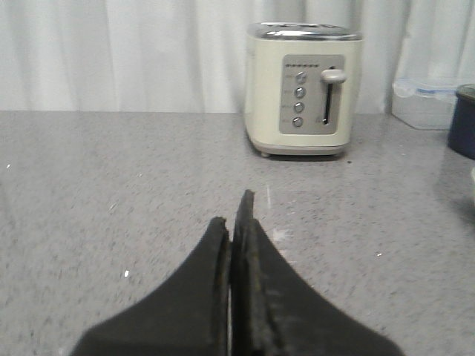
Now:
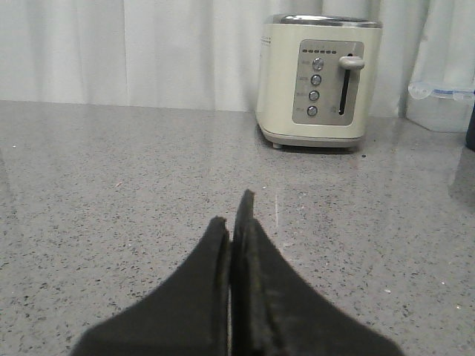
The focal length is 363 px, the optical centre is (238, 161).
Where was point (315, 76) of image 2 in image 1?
[299, 89]
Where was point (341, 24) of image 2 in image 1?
[322, 39]
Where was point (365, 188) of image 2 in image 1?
[348, 199]
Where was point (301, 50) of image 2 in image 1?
[284, 65]
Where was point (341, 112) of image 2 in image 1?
[325, 122]
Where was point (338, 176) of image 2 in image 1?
[324, 187]
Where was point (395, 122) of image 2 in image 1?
[380, 119]
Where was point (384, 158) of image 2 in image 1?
[368, 163]
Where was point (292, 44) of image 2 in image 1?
[275, 60]
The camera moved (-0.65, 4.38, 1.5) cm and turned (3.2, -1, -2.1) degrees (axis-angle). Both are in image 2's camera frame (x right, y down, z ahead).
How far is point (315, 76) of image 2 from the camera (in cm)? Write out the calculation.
In image 1: (299, 89)
Lens distortion: small
With the camera's turn undone = (299, 89) rotated by (-3.2, 1, 2.1) degrees = (307, 112)
Parallax in y = 112 - 76 = 36 px
Pixels from centre = 112 - 161 = -49 px
Depth = (focal length · move down - pixels from centre · move ahead) / parallax = (363 · 4.38 - (-49) · 1.5) / 36 = (1589.94 - (-73.5)) / 36 = 1663.44 / 36 = 46.2 cm
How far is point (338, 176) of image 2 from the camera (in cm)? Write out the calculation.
In image 1: (324, 187)
Lens distortion: small
With the camera's turn undone = (324, 187) rotated by (-3.2, 1, 2.1) degrees = (330, 211)
Parallax in y = 211 - 176 = 35 px
Pixels from centre = 211 - 161 = 50 px
Depth = (focal length · move down - pixels from centre · move ahead) / parallax = (363 · 4.38 - 50 · 1.5) / 35 = (1589.94 - 75) / 35 = 1514.94 / 35 = 43.3 cm
